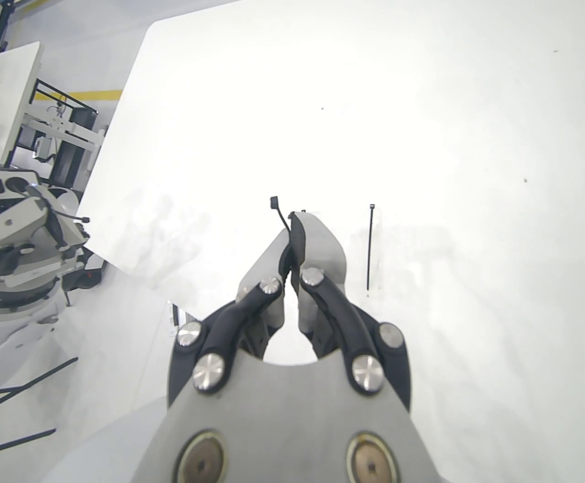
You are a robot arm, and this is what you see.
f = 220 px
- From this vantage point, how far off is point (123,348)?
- 144.2 cm
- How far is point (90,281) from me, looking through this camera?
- 149.2 cm
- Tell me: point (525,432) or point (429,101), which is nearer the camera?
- point (525,432)
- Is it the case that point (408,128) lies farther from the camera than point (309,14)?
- no
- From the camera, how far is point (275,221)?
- 30.1 cm
